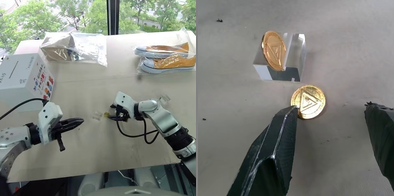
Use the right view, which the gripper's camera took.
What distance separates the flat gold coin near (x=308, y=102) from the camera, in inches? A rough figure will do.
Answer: 4
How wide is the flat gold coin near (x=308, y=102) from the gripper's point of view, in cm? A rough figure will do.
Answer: 2
